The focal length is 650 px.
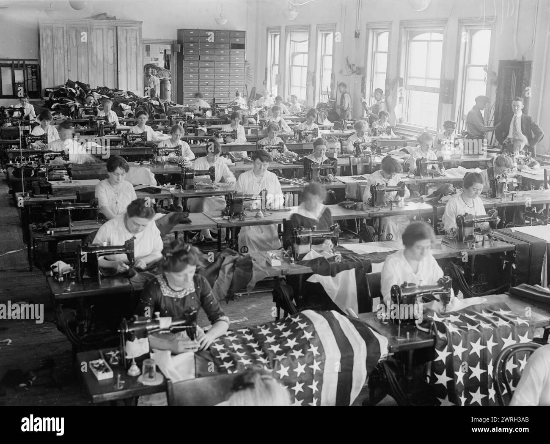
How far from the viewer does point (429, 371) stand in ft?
12.6

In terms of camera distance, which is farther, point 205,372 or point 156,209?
point 156,209

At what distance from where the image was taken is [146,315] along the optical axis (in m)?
3.58

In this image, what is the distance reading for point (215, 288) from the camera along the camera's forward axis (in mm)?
4738

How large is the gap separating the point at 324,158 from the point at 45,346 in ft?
14.6

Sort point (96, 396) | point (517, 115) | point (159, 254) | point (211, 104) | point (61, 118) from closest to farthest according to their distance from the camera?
1. point (96, 396)
2. point (159, 254)
3. point (517, 115)
4. point (61, 118)
5. point (211, 104)

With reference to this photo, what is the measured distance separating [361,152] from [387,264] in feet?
18.8

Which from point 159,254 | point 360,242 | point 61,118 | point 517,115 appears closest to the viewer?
point 159,254

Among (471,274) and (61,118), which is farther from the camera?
(61,118)

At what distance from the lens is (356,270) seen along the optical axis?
4840 millimetres

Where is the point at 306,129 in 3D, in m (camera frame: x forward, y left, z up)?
(12.34, -0.61, 1.77)

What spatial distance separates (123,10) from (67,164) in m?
12.5

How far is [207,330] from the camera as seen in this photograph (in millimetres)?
3680

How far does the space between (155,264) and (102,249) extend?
1.68 ft

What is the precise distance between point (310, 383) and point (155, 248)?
1.97m

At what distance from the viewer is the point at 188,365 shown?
327cm

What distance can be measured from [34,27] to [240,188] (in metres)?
13.3

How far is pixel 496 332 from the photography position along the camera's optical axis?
3.74 metres

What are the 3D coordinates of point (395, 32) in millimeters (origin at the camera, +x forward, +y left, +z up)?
(13820, -2577, 4062)

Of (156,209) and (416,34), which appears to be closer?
(156,209)

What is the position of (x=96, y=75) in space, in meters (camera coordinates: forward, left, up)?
(17.91, 4.96, 4.08)

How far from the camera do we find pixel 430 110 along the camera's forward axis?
43.7ft

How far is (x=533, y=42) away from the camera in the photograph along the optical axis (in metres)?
10.2
